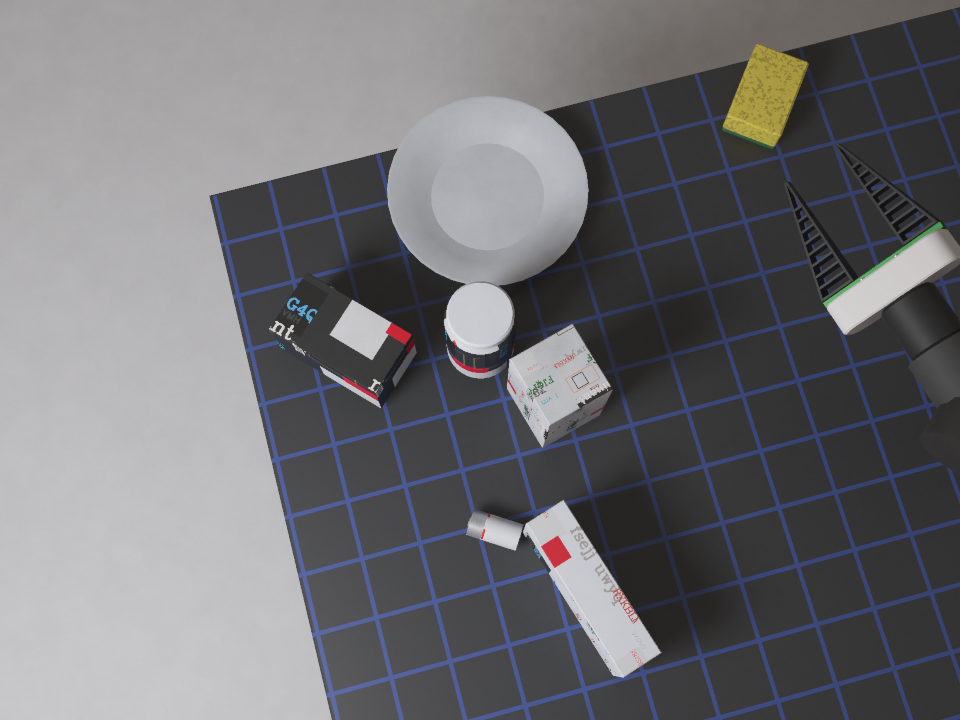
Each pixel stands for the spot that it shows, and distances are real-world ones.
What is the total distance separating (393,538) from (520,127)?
1.439 feet

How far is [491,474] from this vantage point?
1237mm

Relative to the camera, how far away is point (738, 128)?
1.297 m

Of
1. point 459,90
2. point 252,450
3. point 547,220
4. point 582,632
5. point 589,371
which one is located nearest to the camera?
point 589,371

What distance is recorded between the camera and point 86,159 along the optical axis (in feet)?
6.735

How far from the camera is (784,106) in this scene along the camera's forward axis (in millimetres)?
1284

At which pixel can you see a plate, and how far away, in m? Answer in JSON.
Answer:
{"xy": [487, 190], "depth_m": 1.298}

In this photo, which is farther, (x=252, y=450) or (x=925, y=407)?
(x=252, y=450)

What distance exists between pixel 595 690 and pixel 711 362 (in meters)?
0.340

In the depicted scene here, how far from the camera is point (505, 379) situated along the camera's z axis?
1258 mm

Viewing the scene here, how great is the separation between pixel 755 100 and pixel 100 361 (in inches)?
45.12

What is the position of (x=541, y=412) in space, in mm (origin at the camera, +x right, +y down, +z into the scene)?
(54, 47, 1120)

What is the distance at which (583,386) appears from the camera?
112.4 centimetres

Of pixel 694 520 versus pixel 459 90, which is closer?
pixel 694 520

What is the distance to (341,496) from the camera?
1.232m

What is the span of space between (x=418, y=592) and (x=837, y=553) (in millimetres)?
406

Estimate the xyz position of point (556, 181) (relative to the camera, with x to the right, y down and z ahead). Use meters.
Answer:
(0.078, -0.183, 1.294)

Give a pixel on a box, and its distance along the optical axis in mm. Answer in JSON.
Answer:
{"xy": [557, 385], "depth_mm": 1124}

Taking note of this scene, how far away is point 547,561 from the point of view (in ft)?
3.786
